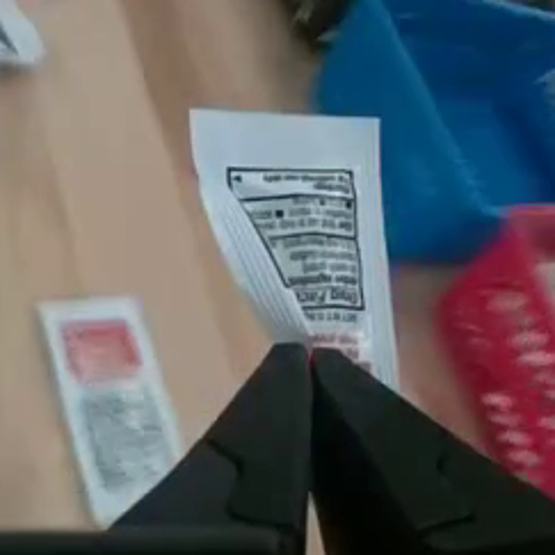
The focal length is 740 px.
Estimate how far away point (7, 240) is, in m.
0.216
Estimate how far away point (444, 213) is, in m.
0.263
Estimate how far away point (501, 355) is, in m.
0.264
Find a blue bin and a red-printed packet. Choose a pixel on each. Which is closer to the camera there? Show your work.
Blue bin: pixel (460, 65), depth ≈ 36.6 cm
Red-printed packet: pixel (101, 348), depth ≈ 21.5 cm
Compare the depths: 21.5 < 36.6
Closer to the camera: red-printed packet
